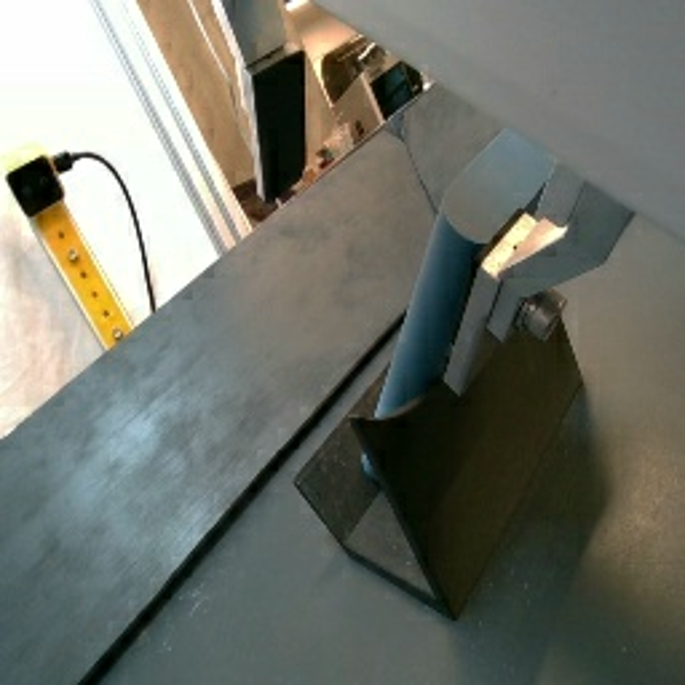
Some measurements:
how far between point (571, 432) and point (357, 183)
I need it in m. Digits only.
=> 0.419
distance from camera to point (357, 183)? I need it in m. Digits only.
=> 0.558
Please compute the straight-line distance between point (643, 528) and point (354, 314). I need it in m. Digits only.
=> 0.322
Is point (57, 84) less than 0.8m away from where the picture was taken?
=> yes
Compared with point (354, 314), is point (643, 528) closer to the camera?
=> yes
